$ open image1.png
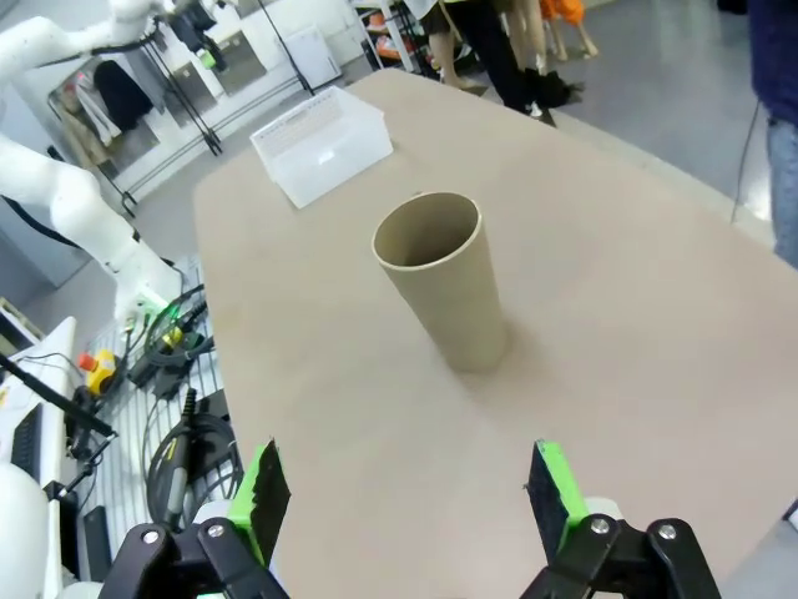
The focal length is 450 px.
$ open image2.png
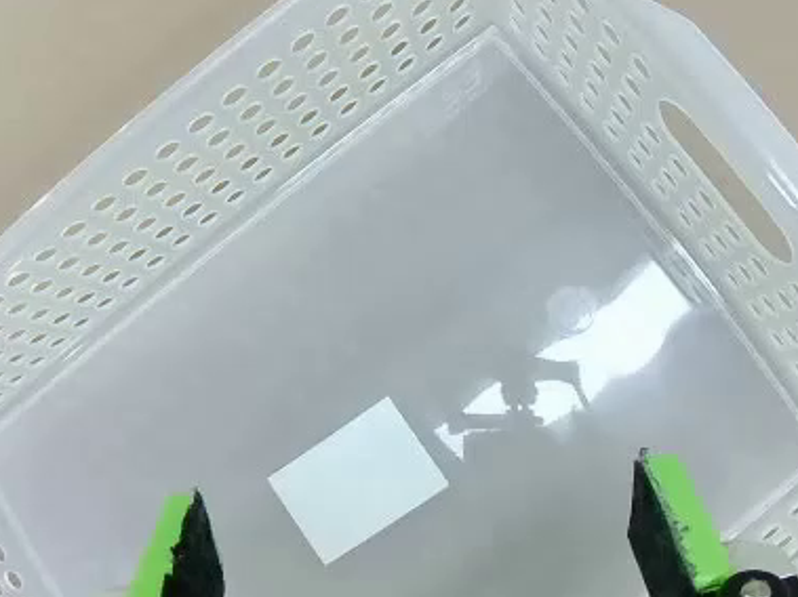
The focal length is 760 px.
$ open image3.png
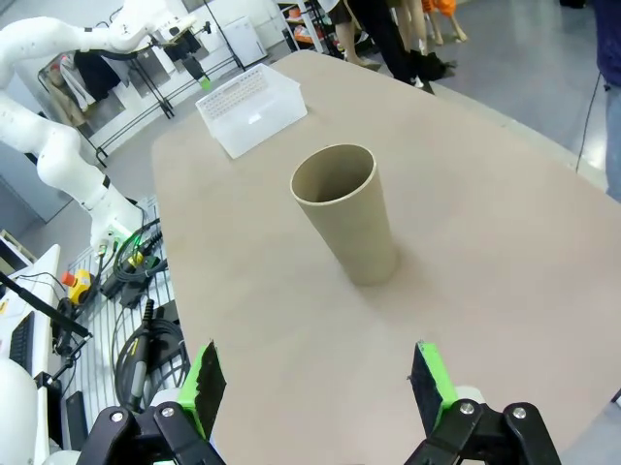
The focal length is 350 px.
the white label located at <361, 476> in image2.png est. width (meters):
0.052
